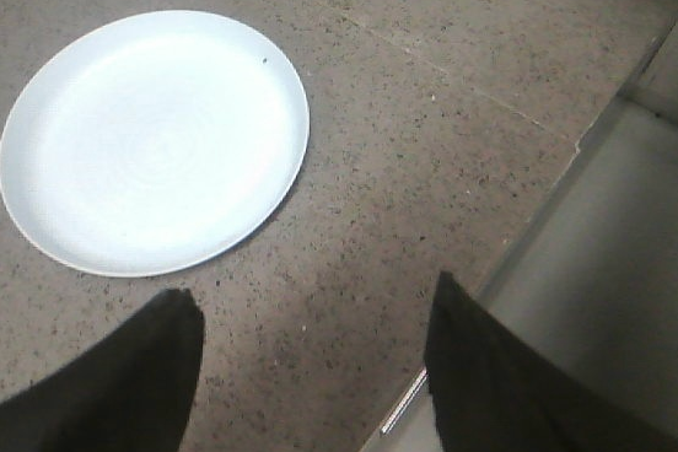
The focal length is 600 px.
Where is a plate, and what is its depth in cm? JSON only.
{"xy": [154, 143], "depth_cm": 37.1}
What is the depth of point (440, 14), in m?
0.400
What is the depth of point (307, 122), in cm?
35.3
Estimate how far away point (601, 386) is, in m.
1.083
